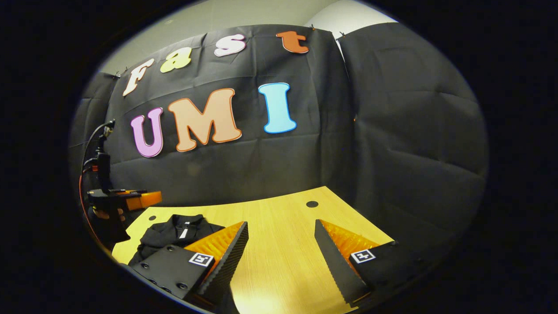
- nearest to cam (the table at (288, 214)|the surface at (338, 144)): table at (288, 214)
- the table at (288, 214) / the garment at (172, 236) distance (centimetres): 52.7
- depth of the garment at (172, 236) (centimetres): 38.5
